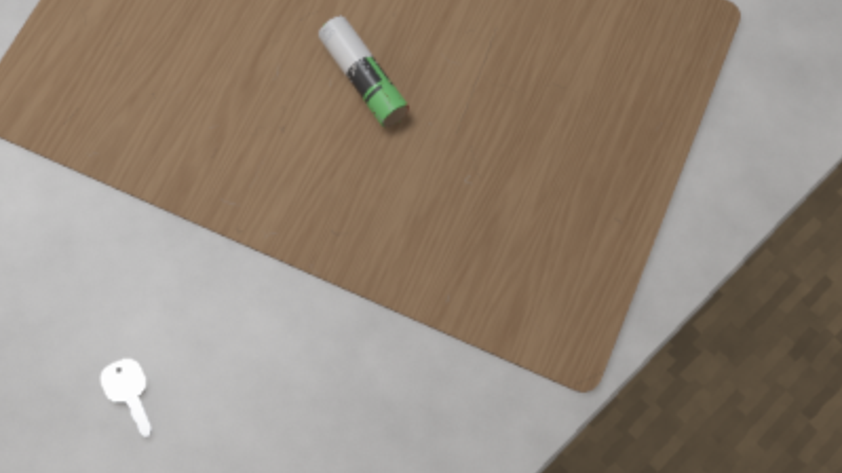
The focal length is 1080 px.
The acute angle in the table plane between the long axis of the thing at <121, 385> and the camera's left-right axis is 63 degrees.
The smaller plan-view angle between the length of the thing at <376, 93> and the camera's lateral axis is 56 degrees.
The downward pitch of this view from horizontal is 67 degrees.
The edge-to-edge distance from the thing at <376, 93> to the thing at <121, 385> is 7.2 inches.
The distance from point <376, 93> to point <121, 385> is 8.0 inches.
